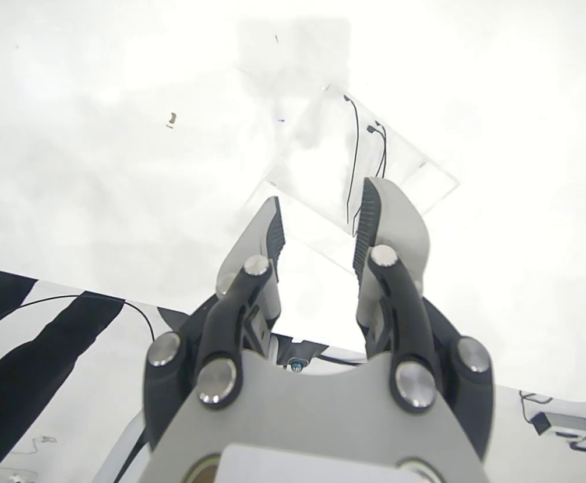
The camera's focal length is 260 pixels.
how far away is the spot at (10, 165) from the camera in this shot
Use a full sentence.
From the lens, the spot at (10, 165) is about 22.2 cm away.
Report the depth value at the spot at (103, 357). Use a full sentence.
Along the camera's viewing axis, the spot at (103, 357) is 178.9 cm out.
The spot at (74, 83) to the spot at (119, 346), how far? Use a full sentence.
The 3D distance between the spot at (74, 83) and the spot at (119, 346) comes to 185.9 cm.
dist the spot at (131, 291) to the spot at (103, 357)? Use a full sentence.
The spot at (131, 291) and the spot at (103, 357) are 185.6 cm apart.
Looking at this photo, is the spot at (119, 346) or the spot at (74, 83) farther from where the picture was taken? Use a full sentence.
Out of the spot at (119, 346) and the spot at (74, 83), the one further from the camera is the spot at (119, 346).
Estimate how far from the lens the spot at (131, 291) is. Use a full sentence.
From where the picture was taken, the spot at (131, 291) is about 29.9 cm away.
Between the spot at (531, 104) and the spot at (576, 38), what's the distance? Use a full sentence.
In the real scene, the spot at (531, 104) and the spot at (576, 38) are separated by 3.6 cm, point to point.
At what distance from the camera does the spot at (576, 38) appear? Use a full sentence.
The scene depth at the spot at (576, 38) is 11.0 cm.
